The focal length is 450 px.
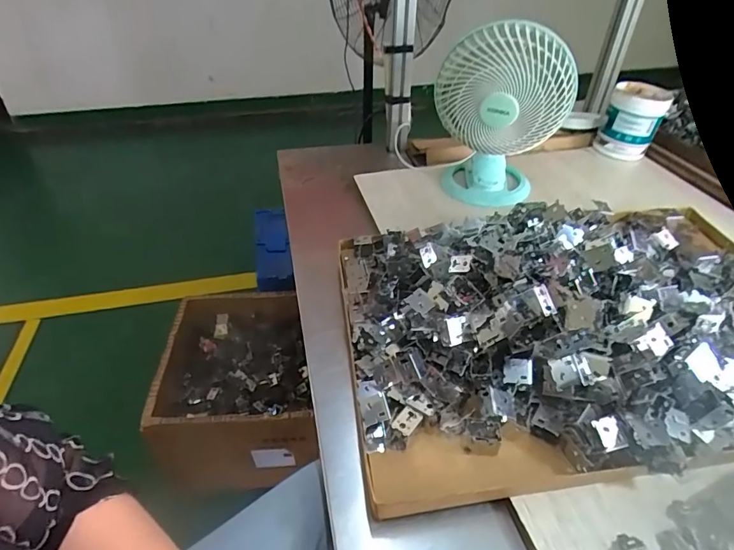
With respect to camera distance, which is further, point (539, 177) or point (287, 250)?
point (287, 250)

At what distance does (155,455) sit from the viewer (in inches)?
40.63

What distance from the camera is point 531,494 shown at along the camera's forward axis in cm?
46.4

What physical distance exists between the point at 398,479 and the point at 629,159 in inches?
41.10

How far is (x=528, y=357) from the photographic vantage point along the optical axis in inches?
20.42

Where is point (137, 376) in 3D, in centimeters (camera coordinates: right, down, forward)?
(-90.0, 39.9, 178.1)

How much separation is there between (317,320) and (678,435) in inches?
18.17

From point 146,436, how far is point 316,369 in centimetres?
62.3

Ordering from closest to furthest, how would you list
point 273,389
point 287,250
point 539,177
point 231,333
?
point 539,177 < point 273,389 < point 231,333 < point 287,250

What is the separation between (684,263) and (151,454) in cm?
110.2

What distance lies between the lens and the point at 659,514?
0.458m

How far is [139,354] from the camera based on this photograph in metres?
1.786

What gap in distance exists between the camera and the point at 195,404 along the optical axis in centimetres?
116.6

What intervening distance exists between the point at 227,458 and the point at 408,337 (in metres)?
0.740

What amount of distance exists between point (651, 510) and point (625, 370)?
14.2 cm

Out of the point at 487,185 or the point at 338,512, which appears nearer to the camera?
the point at 338,512

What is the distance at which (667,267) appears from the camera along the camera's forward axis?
2.053 feet

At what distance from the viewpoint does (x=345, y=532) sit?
0.461 meters

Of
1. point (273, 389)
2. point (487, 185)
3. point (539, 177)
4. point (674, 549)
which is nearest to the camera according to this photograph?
point (674, 549)

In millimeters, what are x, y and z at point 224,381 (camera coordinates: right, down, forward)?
(-375, 281, 1193)

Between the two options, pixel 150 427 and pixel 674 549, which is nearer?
pixel 674 549

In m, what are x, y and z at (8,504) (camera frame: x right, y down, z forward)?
(-0.200, 0.128, 0.253)

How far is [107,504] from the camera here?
0.335m
